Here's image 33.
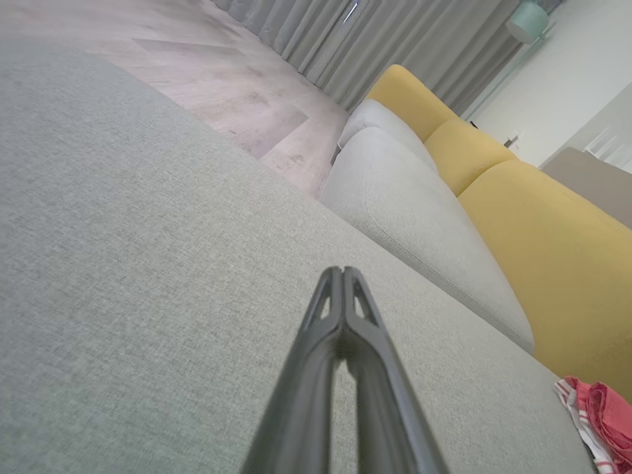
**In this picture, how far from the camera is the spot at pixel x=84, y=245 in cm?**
17.6 centimeters

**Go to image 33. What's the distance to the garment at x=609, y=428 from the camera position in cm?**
33.8 centimeters

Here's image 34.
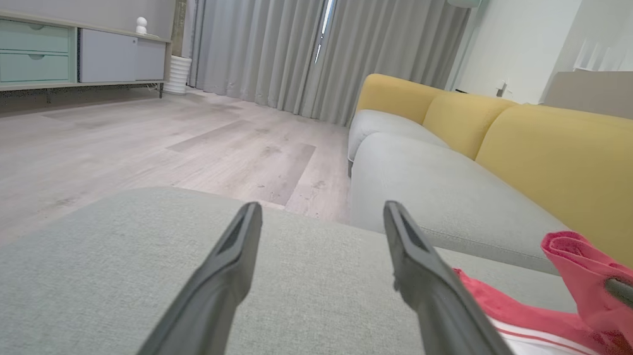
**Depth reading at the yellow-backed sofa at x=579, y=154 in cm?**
93.6 centimeters

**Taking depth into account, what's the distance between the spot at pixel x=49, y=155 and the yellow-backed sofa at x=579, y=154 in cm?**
195.6 centimeters

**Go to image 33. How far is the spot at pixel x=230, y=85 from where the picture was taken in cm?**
174.8 centimeters

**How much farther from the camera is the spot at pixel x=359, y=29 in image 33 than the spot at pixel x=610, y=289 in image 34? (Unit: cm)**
299.2 centimeters

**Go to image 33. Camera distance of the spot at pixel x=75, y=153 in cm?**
22.1 centimeters

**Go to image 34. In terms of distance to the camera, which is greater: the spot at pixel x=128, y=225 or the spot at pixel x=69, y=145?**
the spot at pixel x=69, y=145

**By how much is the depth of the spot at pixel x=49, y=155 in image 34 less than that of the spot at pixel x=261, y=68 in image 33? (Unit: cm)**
123.1 centimeters

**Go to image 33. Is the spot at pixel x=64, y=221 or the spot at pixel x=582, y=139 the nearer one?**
the spot at pixel x=64, y=221

